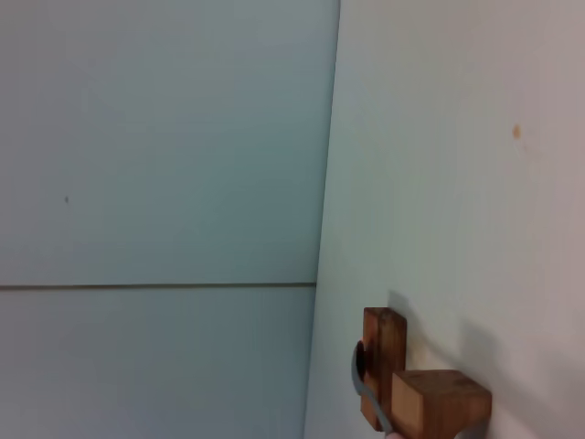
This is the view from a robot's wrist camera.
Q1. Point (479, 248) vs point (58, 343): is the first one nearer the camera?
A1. Yep.

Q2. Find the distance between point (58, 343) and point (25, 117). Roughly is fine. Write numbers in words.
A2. One hundred ninety-three millimetres.

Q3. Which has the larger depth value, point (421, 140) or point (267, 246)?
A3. Point (267, 246).

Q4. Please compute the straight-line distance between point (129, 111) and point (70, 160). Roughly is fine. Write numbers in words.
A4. Sixty-two millimetres.

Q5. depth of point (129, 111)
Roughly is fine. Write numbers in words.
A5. Four hundred fifty-four millimetres.

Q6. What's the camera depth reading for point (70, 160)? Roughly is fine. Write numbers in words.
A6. Four hundred fifty-four millimetres.

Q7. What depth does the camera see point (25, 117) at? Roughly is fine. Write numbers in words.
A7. Four hundred forty-one millimetres.

